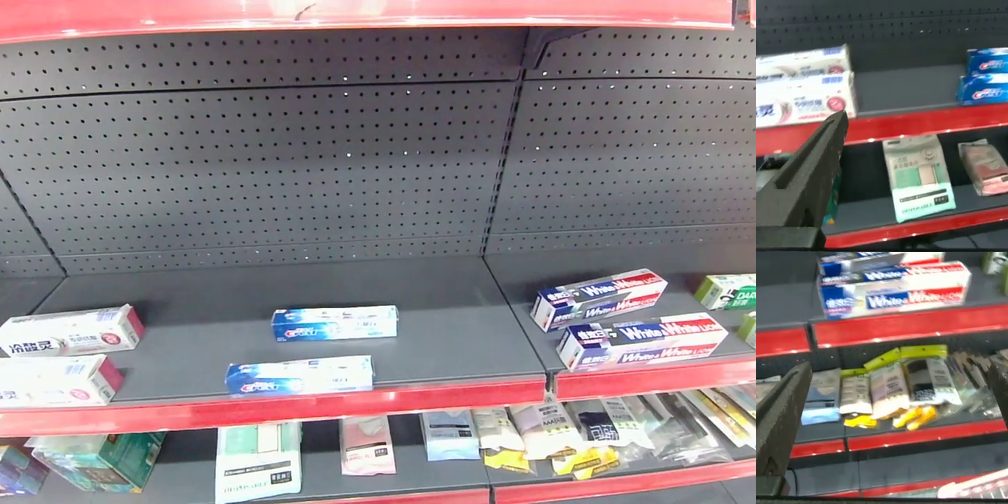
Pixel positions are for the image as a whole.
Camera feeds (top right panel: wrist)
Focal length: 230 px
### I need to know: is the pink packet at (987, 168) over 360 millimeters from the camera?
Yes

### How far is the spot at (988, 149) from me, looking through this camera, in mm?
728 millimeters.

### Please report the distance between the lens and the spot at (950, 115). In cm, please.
It's 36.9 centimeters away.

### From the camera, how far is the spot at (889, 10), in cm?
It's roughly 55.3 centimeters from the lens.

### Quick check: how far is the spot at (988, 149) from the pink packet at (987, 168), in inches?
The distance is about 3.1 inches.

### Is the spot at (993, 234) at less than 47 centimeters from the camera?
No

